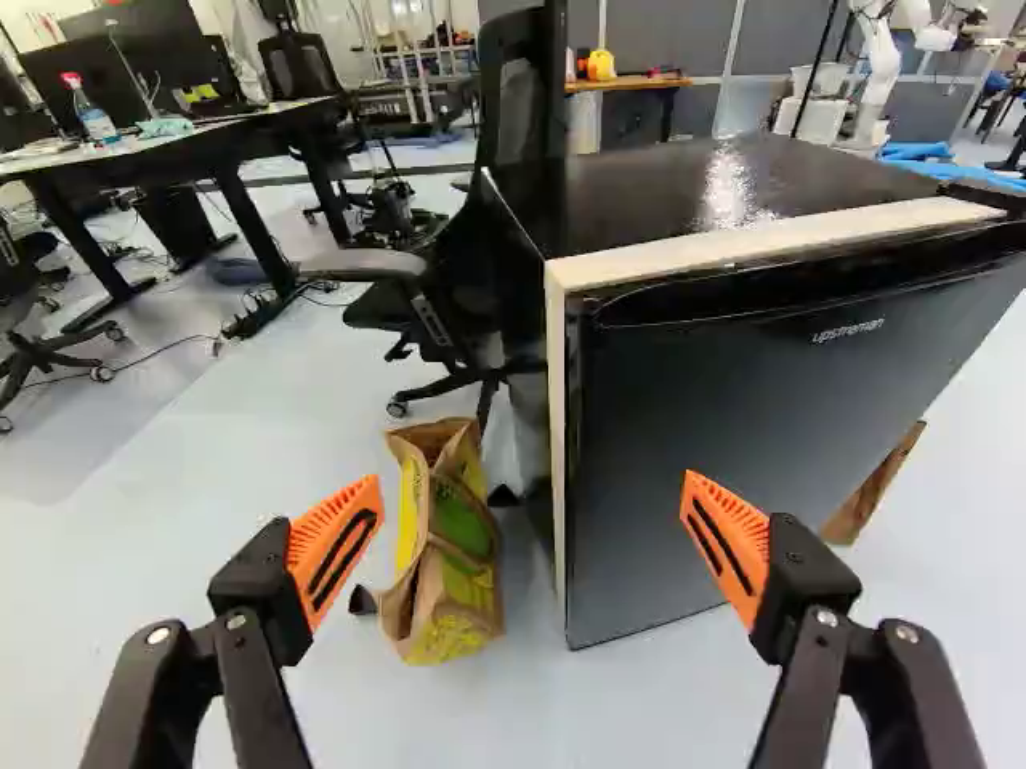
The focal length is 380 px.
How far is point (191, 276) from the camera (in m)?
2.419
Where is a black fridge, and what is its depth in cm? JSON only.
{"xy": [738, 447], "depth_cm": 39.9}
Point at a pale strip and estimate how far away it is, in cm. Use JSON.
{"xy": [786, 239], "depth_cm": 30.0}
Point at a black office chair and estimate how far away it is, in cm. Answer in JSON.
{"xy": [523, 96], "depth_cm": 67.5}
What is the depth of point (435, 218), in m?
2.353
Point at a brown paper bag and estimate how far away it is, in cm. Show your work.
Position in the image: (457, 545)
Endpoints: (430, 425), (440, 662)
Apparent size = sqrt((440 - 430)^2 + (662 - 425)^2) = 237 px
True size: about 48.5 cm
Distance = focal length * true size / apparent size = 380 * 48.5 / 237 = 77.8 cm
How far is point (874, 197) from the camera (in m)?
0.355
